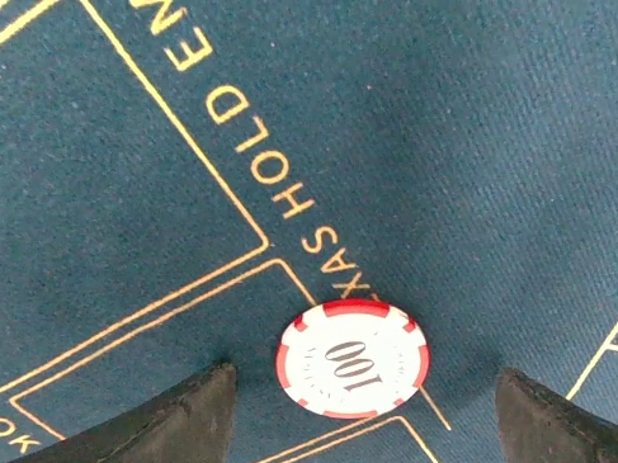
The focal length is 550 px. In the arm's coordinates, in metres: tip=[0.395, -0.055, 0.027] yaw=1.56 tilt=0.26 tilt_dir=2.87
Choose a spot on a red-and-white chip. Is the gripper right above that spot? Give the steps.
Red-and-white chip: at (352, 358)
Where the gripper would land: (361, 374)
Error right in the image ≈ -0.003 m
Error up in the image ≈ 0.008 m
Image right, in the arm's axes = (cos(yaw), sin(yaw)) = (cos(1.56), sin(1.56)) = (0.011, 1.000)
Image up, in the arm's axes = (-sin(yaw), cos(yaw)) = (-1.000, 0.011)
Move = error right × image right + error up × image up = -0.003 × (0.011, 1.000) + 0.008 × (-1.000, 0.011) = (-0.008, -0.003) m
New position = tip + move = (0.395, -0.055) + (-0.008, -0.003) = (0.387, -0.058) m
Length of the move = √((-0.008)² + (-0.003)²) = 0.009 m
Lined up (within 0.02 m)? 0.009 < 0.02, so yes
